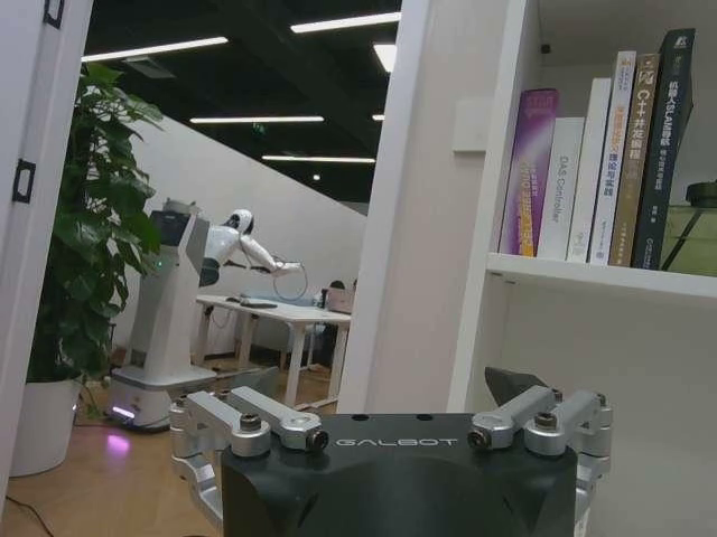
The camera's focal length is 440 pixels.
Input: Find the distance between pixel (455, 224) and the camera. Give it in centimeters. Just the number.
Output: 72.7
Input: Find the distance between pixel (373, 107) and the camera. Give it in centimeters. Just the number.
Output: 602.6
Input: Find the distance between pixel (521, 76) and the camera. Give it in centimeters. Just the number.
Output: 50.5
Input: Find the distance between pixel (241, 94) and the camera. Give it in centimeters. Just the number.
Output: 661.1
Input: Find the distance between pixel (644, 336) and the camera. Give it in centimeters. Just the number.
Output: 59.8
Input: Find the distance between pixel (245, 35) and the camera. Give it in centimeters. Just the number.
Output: 446.8
